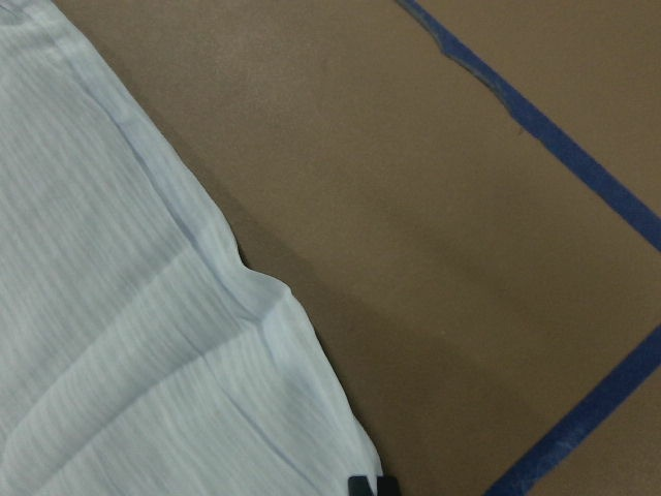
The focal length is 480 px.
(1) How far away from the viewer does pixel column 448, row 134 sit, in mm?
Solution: 197
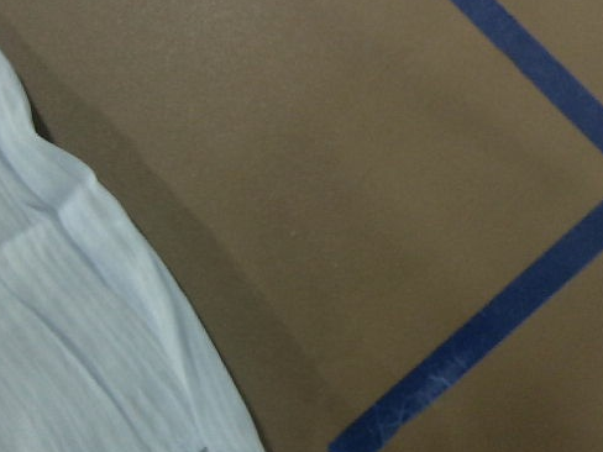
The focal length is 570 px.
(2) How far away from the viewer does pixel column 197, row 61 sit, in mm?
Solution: 174
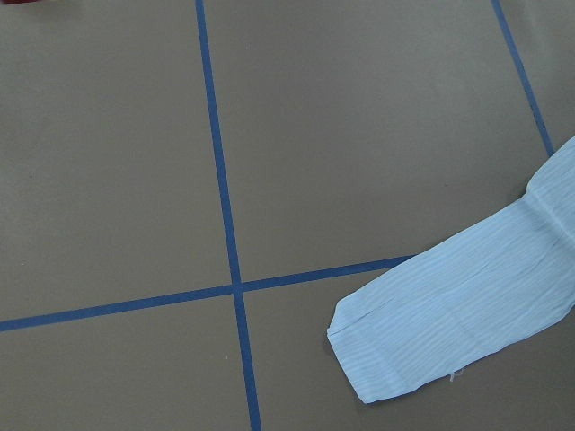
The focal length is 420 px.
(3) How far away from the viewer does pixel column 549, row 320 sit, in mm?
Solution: 459
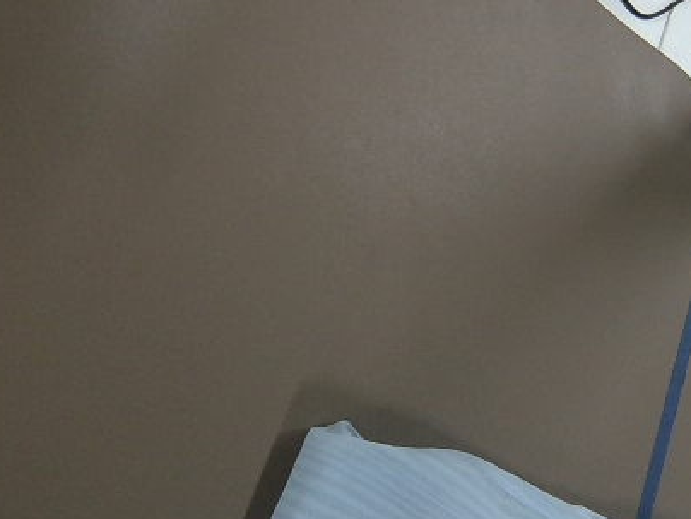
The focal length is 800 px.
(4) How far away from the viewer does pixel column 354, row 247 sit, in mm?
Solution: 331
